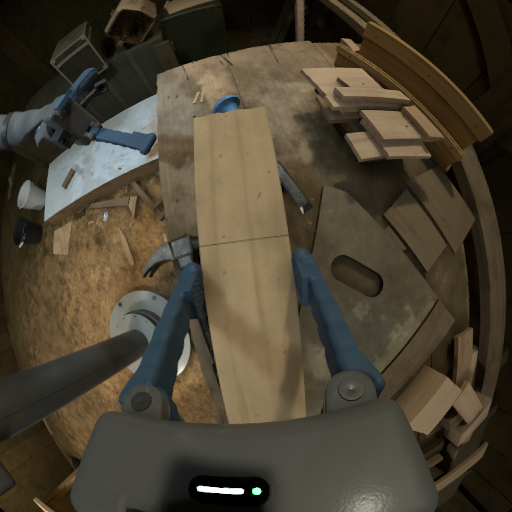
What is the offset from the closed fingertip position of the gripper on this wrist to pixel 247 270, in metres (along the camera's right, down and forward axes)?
(0.000, -0.003, -0.005)

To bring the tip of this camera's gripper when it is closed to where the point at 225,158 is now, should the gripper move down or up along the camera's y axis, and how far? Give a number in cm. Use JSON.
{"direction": "up", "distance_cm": 10.2}

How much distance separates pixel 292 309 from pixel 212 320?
0.215ft

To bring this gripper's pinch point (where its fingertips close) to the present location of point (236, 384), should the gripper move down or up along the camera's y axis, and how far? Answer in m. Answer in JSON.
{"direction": "down", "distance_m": 0.097}

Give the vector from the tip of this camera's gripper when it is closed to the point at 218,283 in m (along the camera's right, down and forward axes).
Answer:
(-0.023, 0.007, -0.005)

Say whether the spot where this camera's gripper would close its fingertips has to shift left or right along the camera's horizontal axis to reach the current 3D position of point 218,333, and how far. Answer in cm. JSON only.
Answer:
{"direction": "left", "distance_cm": 2.4}

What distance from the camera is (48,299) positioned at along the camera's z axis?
1.121 m

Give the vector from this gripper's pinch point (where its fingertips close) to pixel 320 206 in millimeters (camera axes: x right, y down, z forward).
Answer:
(98, -85, 117)

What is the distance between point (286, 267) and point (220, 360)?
0.096 meters

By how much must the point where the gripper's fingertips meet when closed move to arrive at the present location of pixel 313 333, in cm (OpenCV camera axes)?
(8.6, 9.2, 10.2)

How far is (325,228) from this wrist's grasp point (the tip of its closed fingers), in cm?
16.2

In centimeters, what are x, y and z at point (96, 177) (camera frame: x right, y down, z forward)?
(-99.0, -48.7, 102.6)

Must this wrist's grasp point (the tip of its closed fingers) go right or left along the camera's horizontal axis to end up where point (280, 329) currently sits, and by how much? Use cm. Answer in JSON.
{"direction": "right", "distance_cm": 2.6}

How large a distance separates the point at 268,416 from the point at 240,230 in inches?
6.73

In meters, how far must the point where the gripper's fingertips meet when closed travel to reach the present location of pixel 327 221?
0.168

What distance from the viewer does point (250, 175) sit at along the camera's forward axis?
0.176 meters

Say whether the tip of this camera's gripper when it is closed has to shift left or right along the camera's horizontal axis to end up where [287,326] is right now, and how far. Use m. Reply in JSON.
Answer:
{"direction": "right", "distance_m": 0.032}

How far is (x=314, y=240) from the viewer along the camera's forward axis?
29.1cm

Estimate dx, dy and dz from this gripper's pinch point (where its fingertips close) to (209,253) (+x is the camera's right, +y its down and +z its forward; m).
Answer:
(-0.031, -0.017, -0.004)

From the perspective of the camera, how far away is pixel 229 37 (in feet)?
4.112
